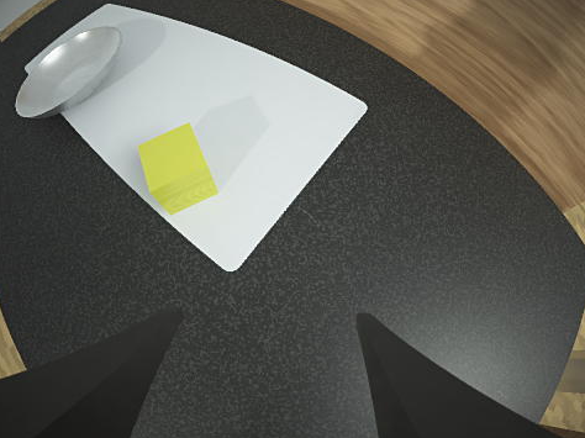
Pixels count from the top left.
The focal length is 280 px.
### How far apart are the bowl at [69, 73] and the block at [177, 169] in real space, point to point?
I get 31.7cm.

### how far away is the point at [483, 311] from the point at [521, 278]
It's about 6.8cm.

### Check which of the point at [93, 318] and the bowl at [69, 73] is farther from the camera.
The more distant is the bowl at [69, 73].

### The point at [322, 267] — depth?
Roughly 21.3cm.

### What's the range from the camera to the block at [177, 169]?
That's 18.3cm.

### How far apart, point to point, are the point at [93, 318] and the point at [256, 125]?
Straight line: 23.0cm.

### How far away does the point at [483, 311] sit from the point where this was shot?
I'd say 20.5cm.

